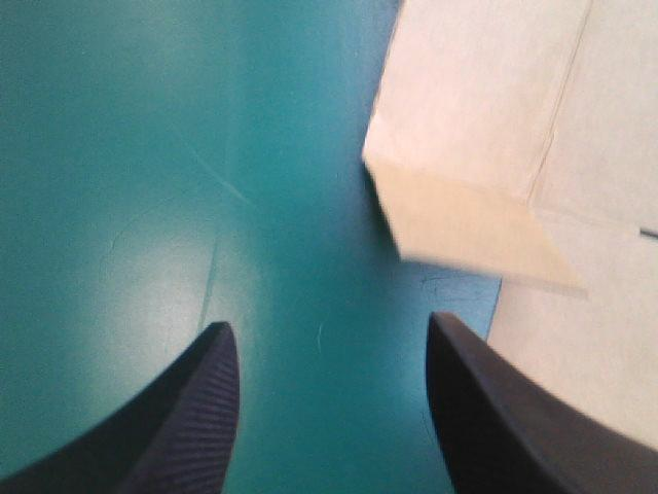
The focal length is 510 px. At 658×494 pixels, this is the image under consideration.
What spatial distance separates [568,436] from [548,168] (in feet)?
0.814

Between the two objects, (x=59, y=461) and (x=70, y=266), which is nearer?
(x=59, y=461)

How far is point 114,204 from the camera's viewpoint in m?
0.315

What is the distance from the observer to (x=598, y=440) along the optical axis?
0.068 m

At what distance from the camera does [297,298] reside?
30.0 cm

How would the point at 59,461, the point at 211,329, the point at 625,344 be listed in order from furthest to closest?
the point at 625,344 > the point at 211,329 > the point at 59,461

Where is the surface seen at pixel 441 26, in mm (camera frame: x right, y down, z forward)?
(69, -115, 302)

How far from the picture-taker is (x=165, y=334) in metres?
0.306

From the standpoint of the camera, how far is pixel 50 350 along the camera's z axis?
312 mm

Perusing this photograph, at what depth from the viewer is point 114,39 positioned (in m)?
0.322

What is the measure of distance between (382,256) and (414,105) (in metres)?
0.091

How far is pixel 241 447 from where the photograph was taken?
297 mm

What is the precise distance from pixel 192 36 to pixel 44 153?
11.8 centimetres

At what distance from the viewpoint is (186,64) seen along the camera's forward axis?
0.316 m

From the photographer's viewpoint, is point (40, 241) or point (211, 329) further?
point (40, 241)

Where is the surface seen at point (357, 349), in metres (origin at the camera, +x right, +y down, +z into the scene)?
(0.019, 0.074, 0.295)

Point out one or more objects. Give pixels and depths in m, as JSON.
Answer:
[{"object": "box", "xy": [473, 216], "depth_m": 0.287}]
